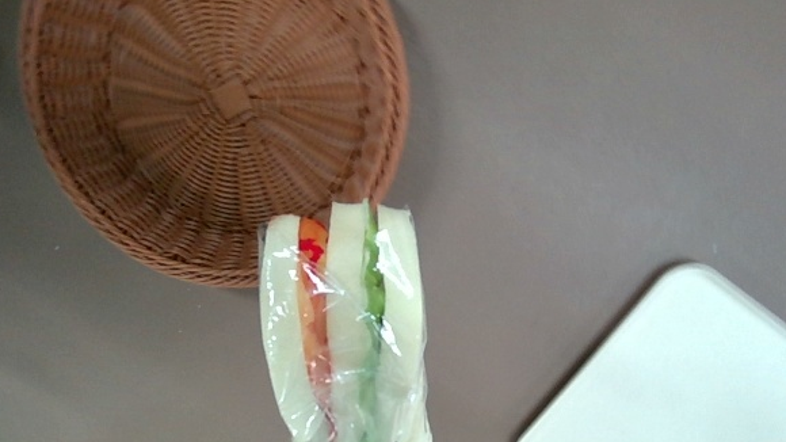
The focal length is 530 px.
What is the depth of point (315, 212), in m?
0.451
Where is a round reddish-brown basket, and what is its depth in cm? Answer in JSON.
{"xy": [212, 94], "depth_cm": 42.7}
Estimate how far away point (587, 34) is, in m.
0.417
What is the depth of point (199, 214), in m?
0.461
